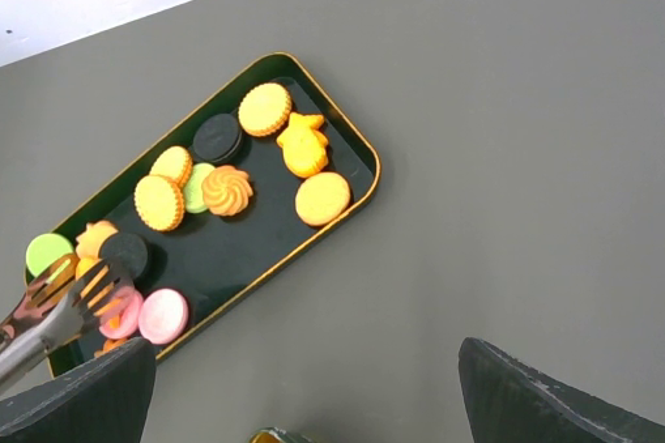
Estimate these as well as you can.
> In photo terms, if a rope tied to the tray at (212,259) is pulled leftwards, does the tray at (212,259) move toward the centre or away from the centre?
away from the centre
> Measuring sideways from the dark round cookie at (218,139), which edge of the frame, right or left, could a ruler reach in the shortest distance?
left
